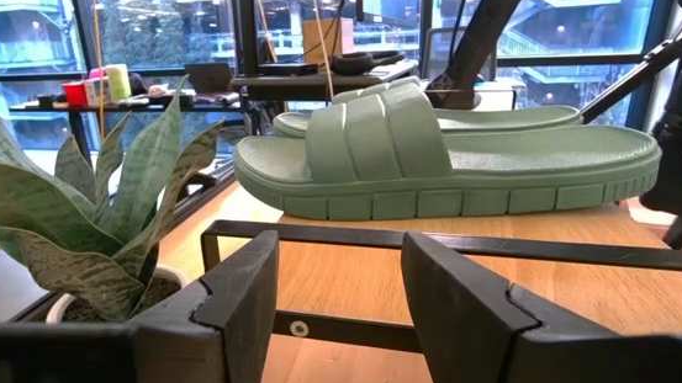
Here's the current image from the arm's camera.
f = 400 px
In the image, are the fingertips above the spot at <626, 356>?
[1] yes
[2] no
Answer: 1
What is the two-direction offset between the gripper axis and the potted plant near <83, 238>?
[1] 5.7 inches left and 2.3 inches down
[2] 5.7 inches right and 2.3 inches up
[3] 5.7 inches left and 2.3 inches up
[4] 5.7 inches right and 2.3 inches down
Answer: 1
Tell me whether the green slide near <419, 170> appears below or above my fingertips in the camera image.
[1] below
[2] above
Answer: 2
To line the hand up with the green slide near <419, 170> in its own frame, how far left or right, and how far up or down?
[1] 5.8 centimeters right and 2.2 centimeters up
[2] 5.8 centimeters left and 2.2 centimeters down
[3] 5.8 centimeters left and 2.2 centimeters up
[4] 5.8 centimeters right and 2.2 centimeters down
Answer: 4
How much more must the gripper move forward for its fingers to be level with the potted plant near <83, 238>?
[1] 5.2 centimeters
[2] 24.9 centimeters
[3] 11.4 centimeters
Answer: 3
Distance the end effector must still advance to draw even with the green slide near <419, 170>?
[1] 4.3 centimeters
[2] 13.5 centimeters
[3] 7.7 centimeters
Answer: 2
